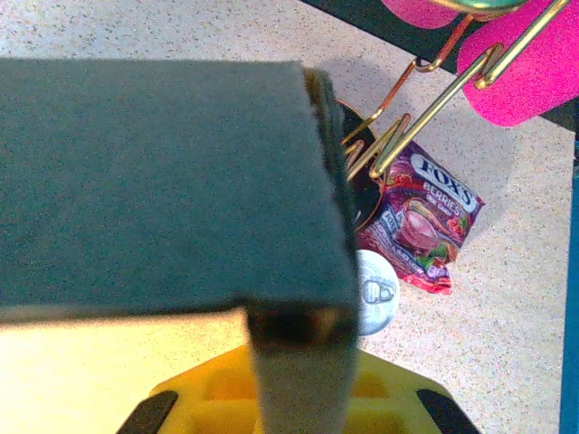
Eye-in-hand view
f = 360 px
distance from camera to the point at (x=423, y=276)? I need it in inches. 14.4
distance from camera to the point at (x=497, y=90)? I need it in inches. 10.1
distance from camera to the point at (x=526, y=282)? I need it in inches. 17.9
distance from camera to the point at (x=29, y=17)? I need it in inches. 12.2
distance from camera to the point at (x=94, y=354)? I need it in inches. 11.5
distance from camera to the point at (x=507, y=154)? I need it in inches. 18.7
Is the point at (x=413, y=30) less than 9 inches from the camera? (Y/N) N
Find the real distance, not the image one, between the point at (x=497, y=90) and the point at (x=526, y=282). I need it in inches. 12.1
